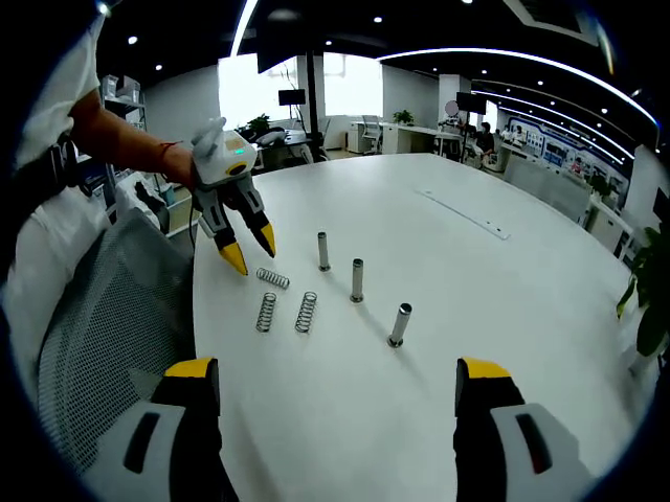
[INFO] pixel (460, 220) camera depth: 44.4 centimeters.
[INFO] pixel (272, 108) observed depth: 354.3 centimeters.
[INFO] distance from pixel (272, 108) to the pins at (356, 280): 470.0 centimeters.
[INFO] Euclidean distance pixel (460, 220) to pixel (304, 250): 35.2 centimeters.
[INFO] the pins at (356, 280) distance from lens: 25.0 centimeters.
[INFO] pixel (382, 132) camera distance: 375.8 centimeters.
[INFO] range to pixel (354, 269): 24.1 centimeters.
